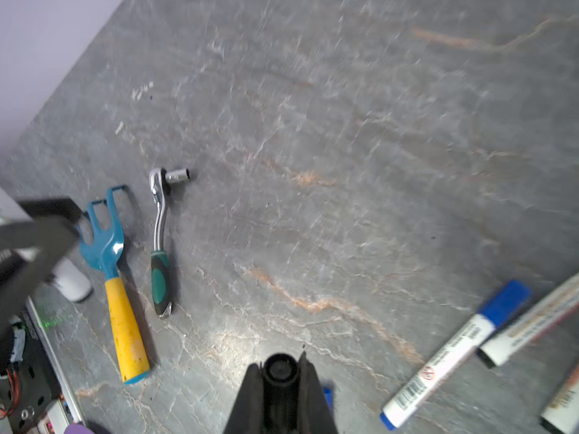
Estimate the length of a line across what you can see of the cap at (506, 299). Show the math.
True size ≈ 3.3 cm
Edge pixels: (489, 319), (522, 283)
Apparent size = √((522 - 489)² + (319 - 283)²) = 49 px
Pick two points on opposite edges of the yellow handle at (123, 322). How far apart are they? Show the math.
True size ≈ 10.2 cm
Edge pixels: (114, 278), (137, 381)
Apparent size = √((137 - 114)² + (381 - 278)²) = 106 px
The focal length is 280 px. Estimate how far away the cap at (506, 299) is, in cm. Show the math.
Depth = focal length × true size / apparent size = 280 × 3.3 / 49 = 18.9 cm
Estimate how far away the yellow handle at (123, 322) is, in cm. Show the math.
Depth = focal length × true size / apparent size = 280 × 10.2 / 106 = 26.9 cm
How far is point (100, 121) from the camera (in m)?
0.385
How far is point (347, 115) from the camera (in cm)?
27.1
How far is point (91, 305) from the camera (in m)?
0.327
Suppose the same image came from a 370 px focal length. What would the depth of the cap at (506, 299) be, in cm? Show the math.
Depth = focal length × true size / apparent size = 370 × 3.3 / 49 = 24.9 cm
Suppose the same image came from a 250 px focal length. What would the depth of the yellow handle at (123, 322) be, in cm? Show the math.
Depth = focal length × true size / apparent size = 250 × 10.2 / 106 = 24.1 cm
